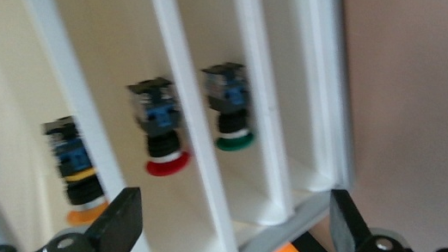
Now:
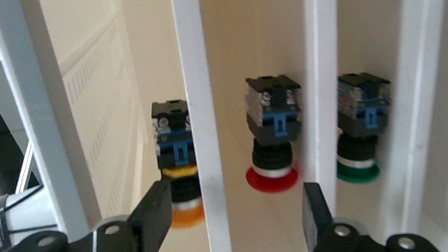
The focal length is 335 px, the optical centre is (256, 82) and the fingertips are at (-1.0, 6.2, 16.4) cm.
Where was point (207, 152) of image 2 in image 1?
[102, 153]
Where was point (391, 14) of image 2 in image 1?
[231, 13]
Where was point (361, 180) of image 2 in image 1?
[241, 146]
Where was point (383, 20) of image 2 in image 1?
[227, 19]
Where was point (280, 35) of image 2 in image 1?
[149, 45]
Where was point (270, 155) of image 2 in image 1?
[160, 144]
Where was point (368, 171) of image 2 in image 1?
[245, 138]
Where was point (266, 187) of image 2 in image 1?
[164, 172]
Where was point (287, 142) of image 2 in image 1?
[172, 130]
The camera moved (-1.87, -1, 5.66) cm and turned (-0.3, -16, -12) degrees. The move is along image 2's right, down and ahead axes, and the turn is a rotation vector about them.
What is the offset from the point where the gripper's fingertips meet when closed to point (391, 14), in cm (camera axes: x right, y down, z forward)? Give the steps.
Match in image 1: (231, 13)
Lens distortion: small
Without the rotation = (231, 13) rotated by (0.3, 16, 12) degrees = (341, 16)
Shift in x = 341 − 391 = -50 px
Pixels from centre = 341 − 256 = 85 px
Depth = (focal length × move right − pixels from centre × move ahead) / shift = (335 × (-1.87) − 85 × 5.66) / (-50) = (-626.45 − 481.1) / (-50) = -1107.55 / (-50) = 22.2 cm
Right of the camera = (x − centre x) × depth / focal length = (391 − 256) × 22.2 / 335 = 8.9 cm
Down from the camera = (y − centre y) × depth / focal length = (14 − 82) × 22.2 / 335 = -4.5 cm
Offset = (right, down, depth) − fingertips = (8.9, -4.5, 22.2) − (-1.0, 6.2, 16.4) = (9.9, -10.7, 5.8) cm
Between the fingers? no
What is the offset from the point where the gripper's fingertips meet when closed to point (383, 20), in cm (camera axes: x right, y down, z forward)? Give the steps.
Match in image 1: (227, 19)
Lens distortion: small
Without the rotation = (227, 19) rotated by (0.3, 16, 12) degrees = (335, 21)
Shift in x = 335 − 383 = -48 px
Pixels from centre = 335 − 256 = 79 px
Depth = (focal length × move right − pixels from centre × move ahead) / shift = (335 × (-1.87) − 79 × 5.66) / (-48) = (-626.45 − 447.14) / (-48) = -1073.59 / (-48) = 22.4 cm
Right of the camera = (x − centre x) × depth / focal length = (383 − 256) × 22.4 / 335 = 8.5 cm
Down from the camera = (y − centre y) × depth / focal length = (20 − 82) × 22.4 / 335 = -4.1 cm
Offset = (right, down, depth) − fingertips = (8.5, -4.1, 22.4) − (-1.0, 6.2, 16.4) = (9.5, -10.3, 6.0) cm
Between the fingers? no
